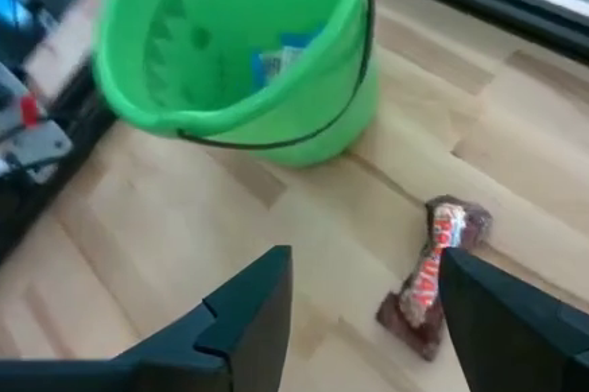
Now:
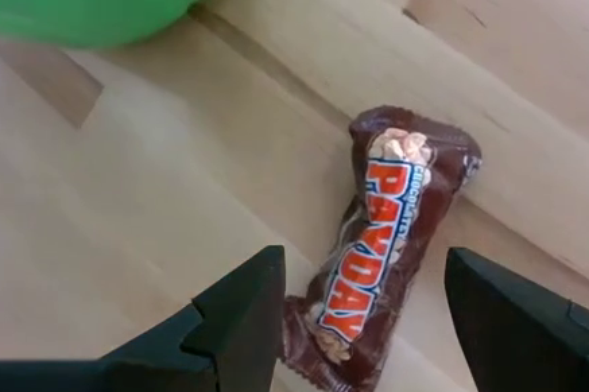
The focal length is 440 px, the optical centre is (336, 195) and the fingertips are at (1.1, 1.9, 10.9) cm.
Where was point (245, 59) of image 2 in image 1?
[369, 174]
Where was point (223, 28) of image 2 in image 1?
[358, 160]
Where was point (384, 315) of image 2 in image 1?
[443, 297]
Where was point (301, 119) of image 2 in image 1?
[397, 203]
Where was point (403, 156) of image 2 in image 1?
[452, 215]
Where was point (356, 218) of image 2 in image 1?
[428, 247]
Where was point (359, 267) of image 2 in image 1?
[431, 267]
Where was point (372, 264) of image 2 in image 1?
[436, 266]
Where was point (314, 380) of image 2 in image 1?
[402, 340]
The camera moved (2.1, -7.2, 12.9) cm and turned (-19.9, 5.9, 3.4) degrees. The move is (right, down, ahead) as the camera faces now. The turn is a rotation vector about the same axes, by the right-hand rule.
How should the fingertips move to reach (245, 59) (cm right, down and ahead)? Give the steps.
In image 1: (369, 174)
Lens distortion: small
Without the rotation = (369, 174) rotated by (19.9, -5.9, -3.4) degrees = (318, 11)
Disparity in x = 318 − 245 = 73 px
Pixels from centre = 318 − 336 = -18 px
Depth = (focal length × move right − pixels from centre × move ahead) / disparity = (440 × 2.1 − (-18) × 12.9) / 73 = (924 − (-232.2)) / 73 = 1156.2 / 73 = 15.8 cm
Right of the camera = (x − centre x) × depth / focal length = (245 − 336) × 15.8 / 440 = -3.3 cm
Down from the camera = (y − centre y) × depth / focal length = (59 − 195) × 15.8 / 440 = -4.9 cm
From the fingertips = (right, down, depth) − fingertips = (-3.3, -4.9, 15.8) − (1.1, 1.9, 10.9) = (-4.4, -6.8, 4.9) cm
Between the fingers? no
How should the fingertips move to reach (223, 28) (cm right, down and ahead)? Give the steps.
In image 1: (358, 160)
Lens distortion: small
Without the rotation = (358, 160) rotated by (19.9, -5.9, -3.4) degrees = (305, -5)
Disparity in x = 305 − 223 = 82 px
Pixels from centre = 305 − 336 = -31 px
Depth = (focal length × move right − pixels from centre × move ahead) / disparity = (440 × 2.1 − (-31) × 12.9) / 82 = (924 − (-399.9)) / 82 = 1323.9 / 82 = 16.1 cm
Right of the camera = (x − centre x) × depth / focal length = (223 − 336) × 16.1 / 440 = -4.1 cm
Down from the camera = (y − centre y) × depth / focal length = (28 − 195) × 16.1 / 440 = -6.1 cm
From the fingertips = (right, down, depth) − fingertips = (-4.1, -6.1, 16.1) − (1.1, 1.9, 10.9) = (-5.2, -8.0, 5.2) cm
Between the fingers? no
